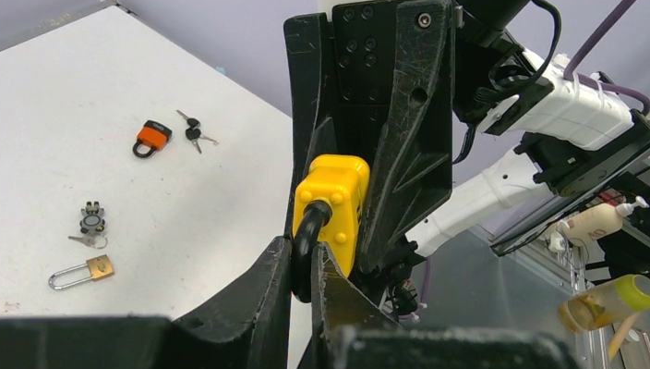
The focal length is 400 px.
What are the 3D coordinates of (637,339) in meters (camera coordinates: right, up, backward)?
(1.783, -0.885, -2.254)

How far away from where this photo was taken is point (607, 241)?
1.420m

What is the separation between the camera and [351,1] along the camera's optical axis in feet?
0.681

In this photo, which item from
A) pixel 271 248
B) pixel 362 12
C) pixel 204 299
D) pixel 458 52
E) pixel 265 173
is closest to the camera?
pixel 271 248

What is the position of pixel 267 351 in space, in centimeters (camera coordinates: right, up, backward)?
(-1.0, -3.0, -7.0)

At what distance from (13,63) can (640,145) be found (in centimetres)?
92.4

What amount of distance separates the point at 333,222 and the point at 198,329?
0.097 metres

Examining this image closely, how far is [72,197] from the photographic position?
57.6 centimetres

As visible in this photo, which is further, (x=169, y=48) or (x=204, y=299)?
(x=169, y=48)

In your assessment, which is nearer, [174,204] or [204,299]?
[204,299]

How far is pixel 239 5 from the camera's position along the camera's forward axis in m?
0.818

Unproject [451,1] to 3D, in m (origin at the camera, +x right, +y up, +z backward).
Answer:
(0.054, 0.078, -0.174)

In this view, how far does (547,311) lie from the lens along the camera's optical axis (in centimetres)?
84.4

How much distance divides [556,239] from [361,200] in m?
1.036

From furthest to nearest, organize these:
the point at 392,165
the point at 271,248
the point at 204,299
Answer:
the point at 204,299 > the point at 392,165 > the point at 271,248

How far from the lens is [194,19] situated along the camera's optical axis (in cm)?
87.7

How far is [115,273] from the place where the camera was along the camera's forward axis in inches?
21.15

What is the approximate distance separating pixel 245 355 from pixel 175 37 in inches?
39.23

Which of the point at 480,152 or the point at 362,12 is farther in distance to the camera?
the point at 480,152

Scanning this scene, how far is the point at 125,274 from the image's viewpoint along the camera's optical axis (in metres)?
0.542

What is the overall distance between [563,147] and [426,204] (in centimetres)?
36.7

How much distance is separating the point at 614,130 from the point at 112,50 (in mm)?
838

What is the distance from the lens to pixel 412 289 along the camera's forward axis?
0.719m
